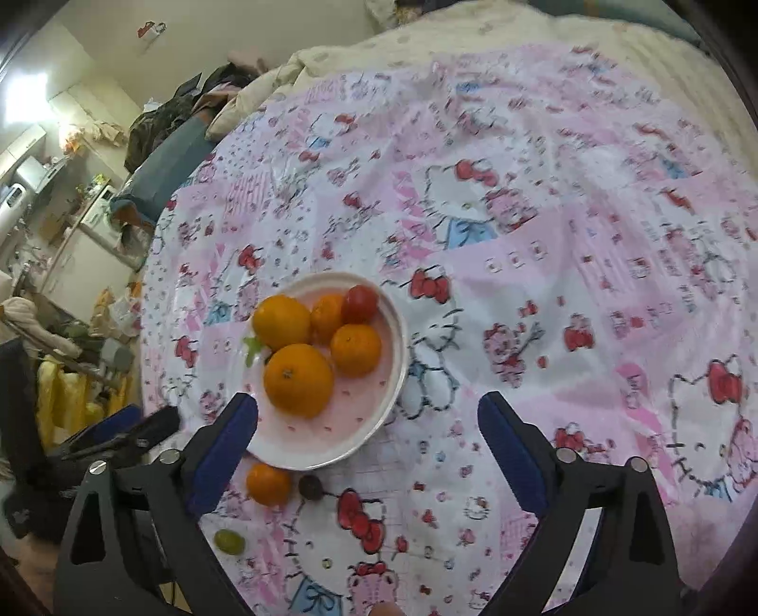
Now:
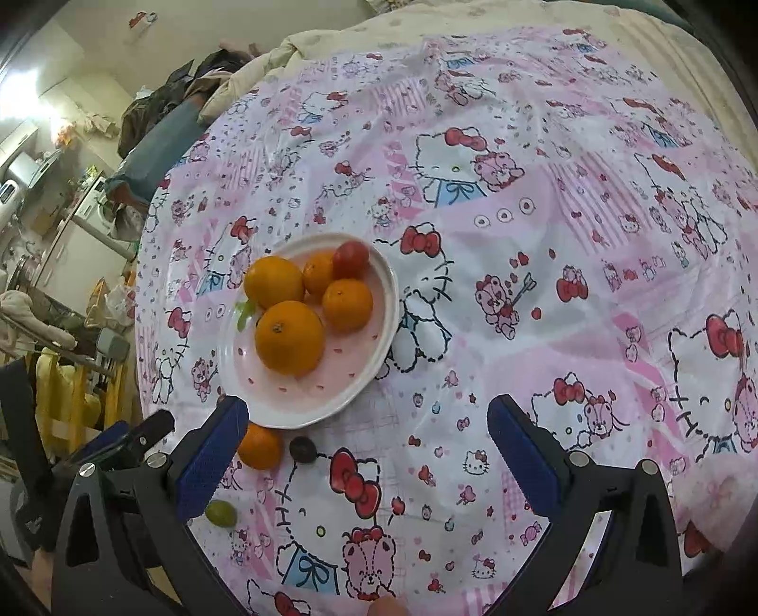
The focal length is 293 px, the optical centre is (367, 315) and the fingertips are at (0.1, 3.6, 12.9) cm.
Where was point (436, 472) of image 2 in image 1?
[438, 516]
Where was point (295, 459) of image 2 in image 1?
[304, 495]
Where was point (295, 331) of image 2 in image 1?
[304, 377]
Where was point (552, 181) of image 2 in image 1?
[564, 223]
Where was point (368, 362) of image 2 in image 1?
[376, 409]
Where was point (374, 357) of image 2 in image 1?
[382, 405]
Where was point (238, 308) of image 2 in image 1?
[246, 343]
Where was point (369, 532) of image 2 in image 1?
[374, 566]
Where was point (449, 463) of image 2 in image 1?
[451, 507]
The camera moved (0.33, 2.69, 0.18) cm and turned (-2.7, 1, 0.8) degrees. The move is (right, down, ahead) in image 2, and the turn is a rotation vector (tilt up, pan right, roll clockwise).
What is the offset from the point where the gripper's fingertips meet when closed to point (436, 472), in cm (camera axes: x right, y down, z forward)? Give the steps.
Same point in image 1: (438, 516)
Lens distortion: too large to triangulate
Depth by eye: about 16.9 cm
Right of the camera: about 4.5 cm
Down from the camera: about 10.4 cm
From the fingertips = (right, down, depth) - fingertips = (4.5, 10.4, 16.9) - (0.1, 3.6, 12.9) = (4.4, 6.8, 4.0) cm
Between the fingers? no
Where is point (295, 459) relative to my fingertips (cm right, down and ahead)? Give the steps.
Same point in image 1: (304, 495)
Lens distortion: too large to triangulate
Depth by eye: about 21.6 cm
Right of the camera: about -5.9 cm
Down from the camera: about 11.9 cm
From the fingertips = (right, down, depth) - fingertips = (-5.9, 11.9, 21.6) - (0.1, 3.6, 12.9) = (-6.0, 8.3, 8.7) cm
Between the fingers? no
